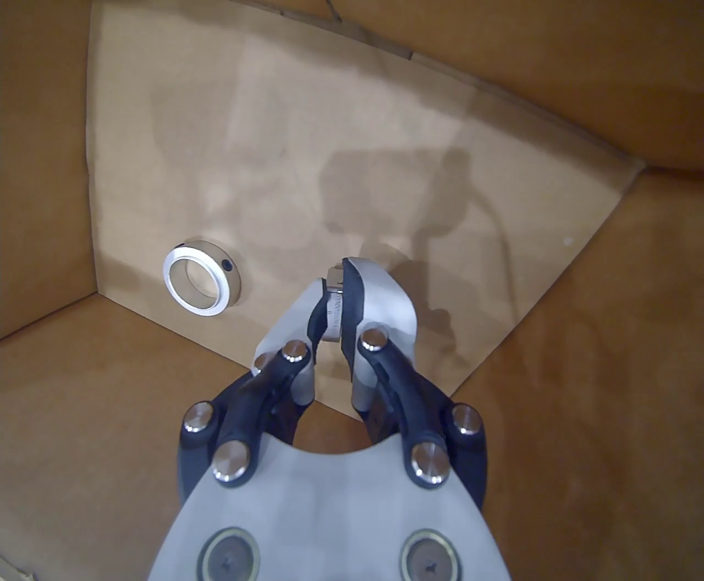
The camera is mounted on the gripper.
distance from camera to the spot at (292, 233) - 15 centimetres
which nearer the spot at (82, 83) vs the spot at (268, 70) - The spot at (268, 70)
distance from camera to the spot at (559, 329) - 11 centimetres
viewer distance to the spot at (392, 284) - 10 centimetres
